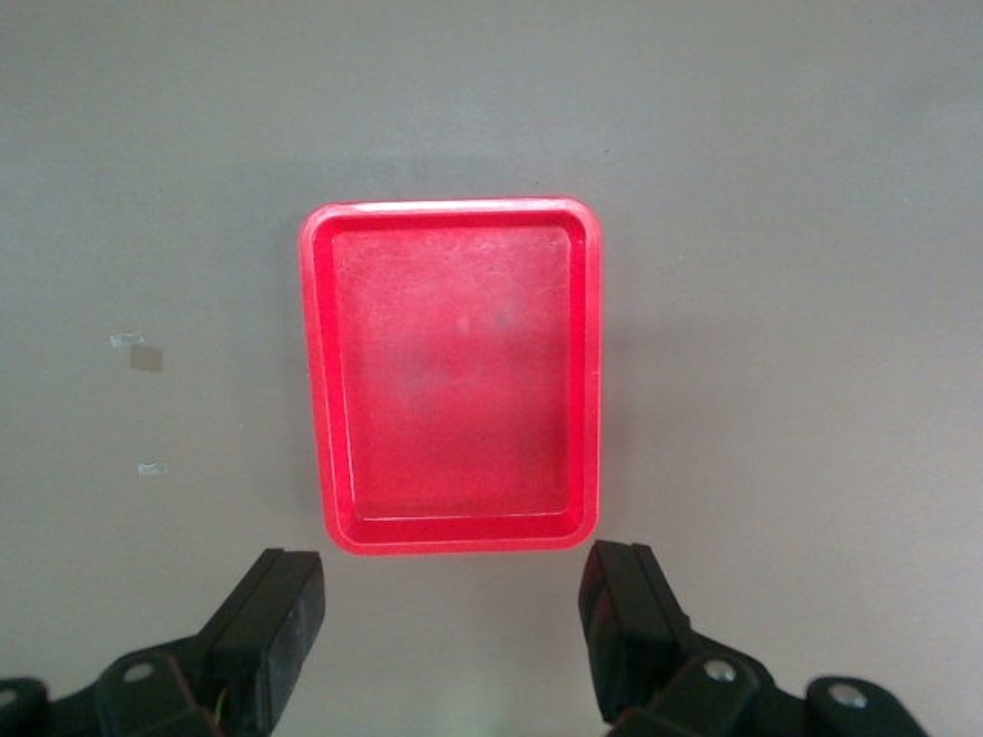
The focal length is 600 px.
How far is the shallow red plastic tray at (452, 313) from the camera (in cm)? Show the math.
Physical span: about 32.5 cm
Edge pixels: (449, 202), (459, 550)
Span in the image = sqrt((459 - 449)^2 + (550 - 202)^2) = 348 px
Distance from the camera = focal length * physical span / span in the image = 600 * 32.5 / 348 = 56.0 cm
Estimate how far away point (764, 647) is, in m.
0.643
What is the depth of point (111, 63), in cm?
50.6
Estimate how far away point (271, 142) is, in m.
0.522
